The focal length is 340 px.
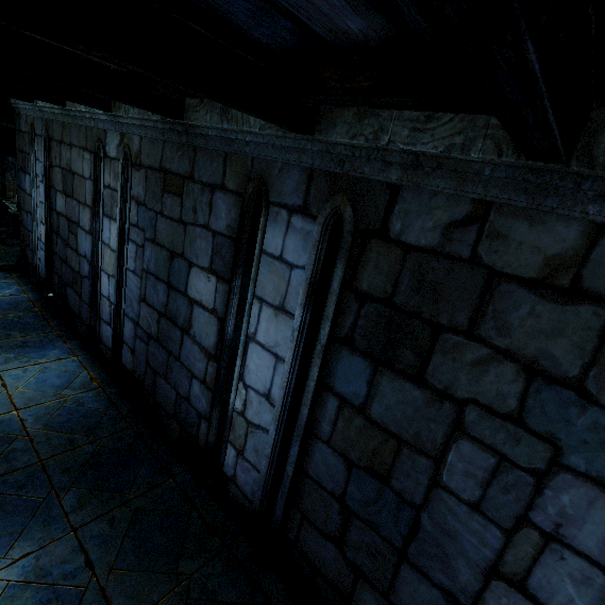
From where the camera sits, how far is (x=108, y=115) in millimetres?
4860

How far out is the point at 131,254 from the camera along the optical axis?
5.12 meters

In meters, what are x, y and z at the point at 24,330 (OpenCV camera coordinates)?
(-5.36, 0.53, 6.73)

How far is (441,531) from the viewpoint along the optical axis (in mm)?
2407

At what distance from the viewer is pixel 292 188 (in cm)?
295

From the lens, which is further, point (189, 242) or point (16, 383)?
point (16, 383)

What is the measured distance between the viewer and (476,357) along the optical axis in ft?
6.97

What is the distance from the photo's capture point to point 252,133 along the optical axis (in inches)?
120

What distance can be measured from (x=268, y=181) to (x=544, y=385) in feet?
8.61

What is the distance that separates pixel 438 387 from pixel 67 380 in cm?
583

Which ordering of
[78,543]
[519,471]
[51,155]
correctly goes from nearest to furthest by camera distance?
1. [519,471]
2. [78,543]
3. [51,155]

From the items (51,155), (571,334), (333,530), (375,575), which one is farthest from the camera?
(51,155)

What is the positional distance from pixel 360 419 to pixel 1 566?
3.49 metres

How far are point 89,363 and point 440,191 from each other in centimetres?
642

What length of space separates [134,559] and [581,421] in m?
3.99

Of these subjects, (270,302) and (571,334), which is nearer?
(571,334)

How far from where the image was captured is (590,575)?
1861mm

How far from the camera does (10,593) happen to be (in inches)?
117

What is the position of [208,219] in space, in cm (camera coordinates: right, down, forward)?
(-103, -92, 379)

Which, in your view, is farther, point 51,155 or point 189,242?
point 51,155

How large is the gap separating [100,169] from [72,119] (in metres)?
1.30

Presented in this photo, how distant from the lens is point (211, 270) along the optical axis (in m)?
3.87

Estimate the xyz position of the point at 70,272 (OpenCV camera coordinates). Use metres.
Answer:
(-4.68, -0.60, 7.00)
